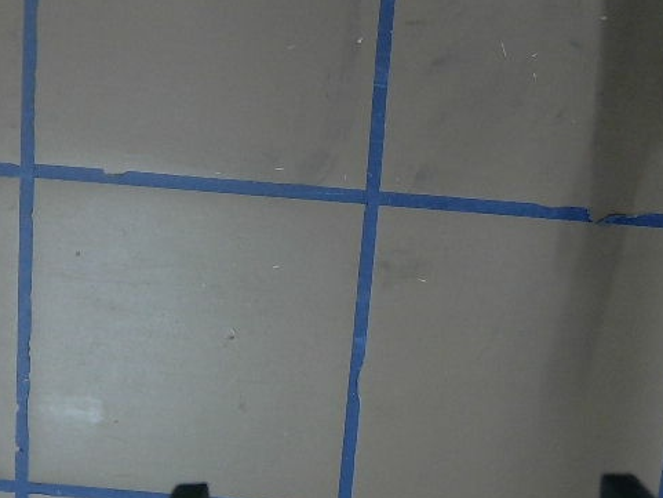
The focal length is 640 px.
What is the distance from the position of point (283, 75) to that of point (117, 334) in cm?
22.2

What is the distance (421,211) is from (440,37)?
119 millimetres

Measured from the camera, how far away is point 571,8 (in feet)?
1.410

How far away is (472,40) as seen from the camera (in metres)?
0.435

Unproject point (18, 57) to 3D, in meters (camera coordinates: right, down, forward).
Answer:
(-0.216, -0.132, 0.450)

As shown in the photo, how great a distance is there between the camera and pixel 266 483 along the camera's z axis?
0.482m

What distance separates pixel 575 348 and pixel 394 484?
0.168 m

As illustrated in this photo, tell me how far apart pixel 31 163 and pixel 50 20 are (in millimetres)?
99

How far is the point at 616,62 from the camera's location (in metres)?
0.433

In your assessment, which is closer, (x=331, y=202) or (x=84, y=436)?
(x=331, y=202)

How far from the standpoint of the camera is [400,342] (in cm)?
46.3

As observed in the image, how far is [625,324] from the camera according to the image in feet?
1.491

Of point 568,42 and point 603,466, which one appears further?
point 603,466

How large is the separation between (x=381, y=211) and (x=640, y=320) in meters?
0.203

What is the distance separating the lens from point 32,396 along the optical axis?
481mm

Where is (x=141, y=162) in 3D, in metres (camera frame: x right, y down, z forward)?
(-0.133, -0.061, 0.456)

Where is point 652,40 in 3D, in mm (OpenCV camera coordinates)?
(218, -141, 430)

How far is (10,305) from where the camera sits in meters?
0.473

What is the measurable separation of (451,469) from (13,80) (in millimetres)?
420

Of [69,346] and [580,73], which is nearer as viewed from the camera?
[580,73]

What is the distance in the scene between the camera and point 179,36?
44.4 cm
